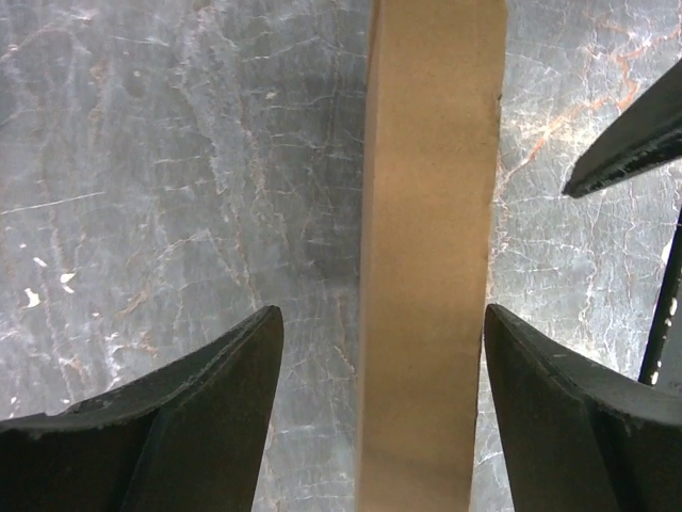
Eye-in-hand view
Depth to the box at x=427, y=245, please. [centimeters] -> 11.6 cm
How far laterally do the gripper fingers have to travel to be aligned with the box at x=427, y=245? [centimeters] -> Right by 1.2 cm
